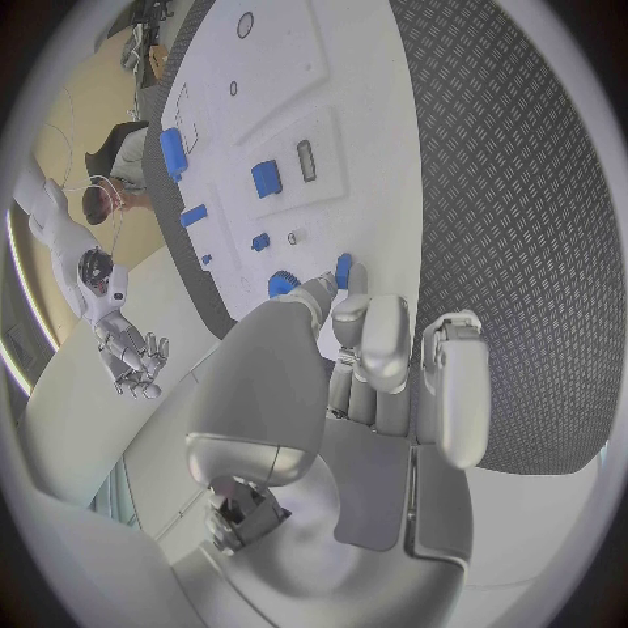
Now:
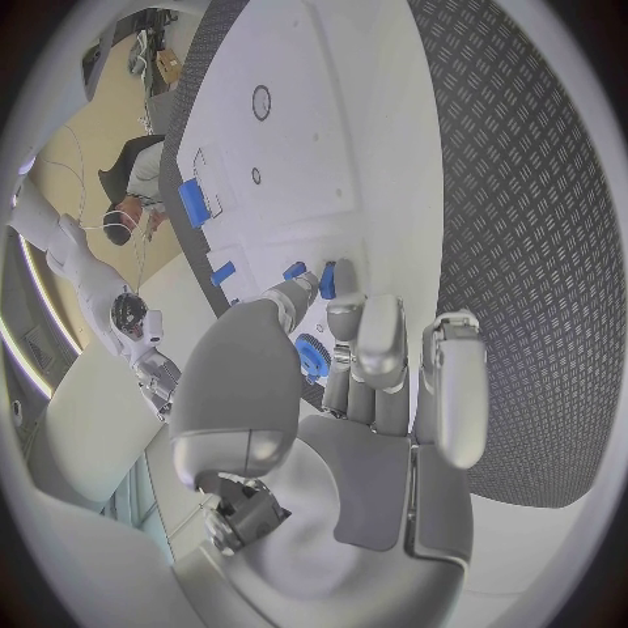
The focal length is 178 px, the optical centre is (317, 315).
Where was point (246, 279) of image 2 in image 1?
[218, 219]
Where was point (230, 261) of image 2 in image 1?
[203, 204]
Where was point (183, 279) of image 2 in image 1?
[164, 273]
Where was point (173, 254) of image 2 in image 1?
[154, 247]
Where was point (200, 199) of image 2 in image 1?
[179, 145]
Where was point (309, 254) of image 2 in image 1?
[280, 147]
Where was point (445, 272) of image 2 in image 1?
[426, 130]
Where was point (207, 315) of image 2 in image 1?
[187, 312]
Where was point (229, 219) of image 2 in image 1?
[205, 156]
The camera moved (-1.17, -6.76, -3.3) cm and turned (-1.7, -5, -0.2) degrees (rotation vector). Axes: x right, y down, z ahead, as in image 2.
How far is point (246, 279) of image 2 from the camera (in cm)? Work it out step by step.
Same point in image 1: (218, 219)
Lens distortion: too large to triangulate
Estimated depth ≈ 24.6 cm
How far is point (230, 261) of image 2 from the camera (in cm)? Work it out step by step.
Same point in image 1: (203, 204)
Lens distortion: too large to triangulate
Estimated depth ≈ 24.5 cm
